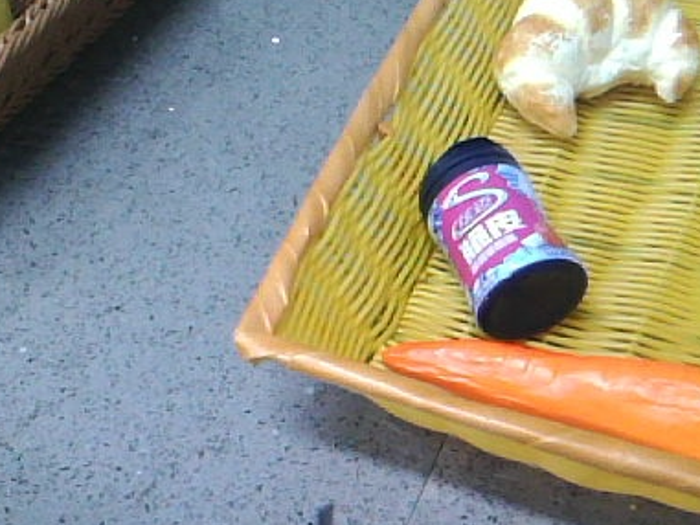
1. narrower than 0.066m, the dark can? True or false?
True
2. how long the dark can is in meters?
Somewhere around 0.088m.
